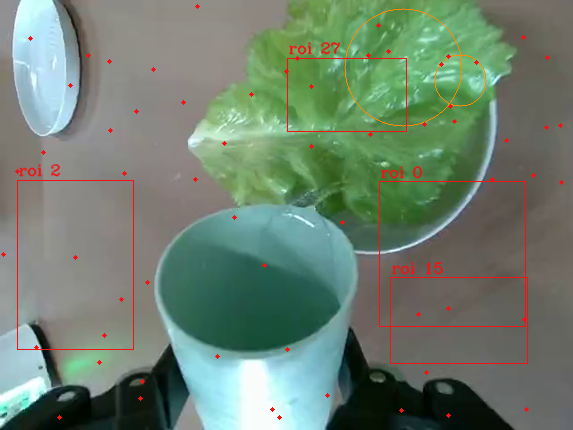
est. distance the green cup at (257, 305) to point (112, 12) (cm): 37.3
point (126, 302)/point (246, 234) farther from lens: point (126, 302)
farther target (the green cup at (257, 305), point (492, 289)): point (492, 289)
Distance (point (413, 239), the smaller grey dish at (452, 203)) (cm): 2.4
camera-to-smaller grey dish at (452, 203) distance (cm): 14.9
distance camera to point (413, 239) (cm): 16.0
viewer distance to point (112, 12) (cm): 36.8
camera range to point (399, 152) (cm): 15.6
